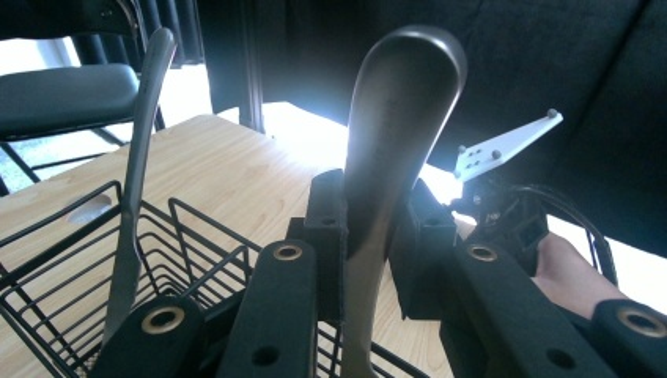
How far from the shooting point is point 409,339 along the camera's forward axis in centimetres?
29.0

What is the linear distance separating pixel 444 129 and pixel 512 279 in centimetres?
118.6

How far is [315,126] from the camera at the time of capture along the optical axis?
1555 millimetres

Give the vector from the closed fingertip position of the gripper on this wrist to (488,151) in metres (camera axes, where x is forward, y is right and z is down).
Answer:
(0.167, 0.118, -0.038)

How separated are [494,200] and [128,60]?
2175 mm

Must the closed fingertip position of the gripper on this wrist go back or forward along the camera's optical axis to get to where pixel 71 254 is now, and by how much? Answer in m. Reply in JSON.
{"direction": "forward", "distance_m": 0.081}

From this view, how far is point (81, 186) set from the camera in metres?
0.407

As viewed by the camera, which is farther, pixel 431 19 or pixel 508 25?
pixel 431 19

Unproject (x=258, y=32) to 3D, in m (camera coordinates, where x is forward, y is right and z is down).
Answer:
(1.363, -0.300, -0.629)

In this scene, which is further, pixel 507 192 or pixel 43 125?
pixel 43 125

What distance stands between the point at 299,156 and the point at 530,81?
0.795 metres

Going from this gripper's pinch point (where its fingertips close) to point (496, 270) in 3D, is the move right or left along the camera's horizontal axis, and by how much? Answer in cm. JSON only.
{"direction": "right", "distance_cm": 2.3}

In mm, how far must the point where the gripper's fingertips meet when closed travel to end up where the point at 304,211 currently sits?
293

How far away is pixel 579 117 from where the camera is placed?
91.8cm

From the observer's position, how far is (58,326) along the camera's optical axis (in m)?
0.273

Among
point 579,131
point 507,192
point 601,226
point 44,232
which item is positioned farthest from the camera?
point 601,226

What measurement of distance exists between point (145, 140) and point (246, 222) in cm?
19.5

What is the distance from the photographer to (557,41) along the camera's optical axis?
0.873 meters

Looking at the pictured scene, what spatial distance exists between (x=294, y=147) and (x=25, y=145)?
151.8 cm

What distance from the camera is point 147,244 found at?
34.6 centimetres

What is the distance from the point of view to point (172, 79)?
2128 millimetres

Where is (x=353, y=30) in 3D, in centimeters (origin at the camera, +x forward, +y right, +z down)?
(125.1, 7.2, -58.2)

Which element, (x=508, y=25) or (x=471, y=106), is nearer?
(x=508, y=25)

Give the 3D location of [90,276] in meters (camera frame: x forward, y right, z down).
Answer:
(0.311, -0.223, 0.080)

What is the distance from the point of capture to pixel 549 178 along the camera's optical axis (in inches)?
41.02

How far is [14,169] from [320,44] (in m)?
1.319

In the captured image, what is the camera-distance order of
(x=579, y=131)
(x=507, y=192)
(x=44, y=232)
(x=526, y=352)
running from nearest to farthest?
1. (x=526, y=352)
2. (x=507, y=192)
3. (x=44, y=232)
4. (x=579, y=131)
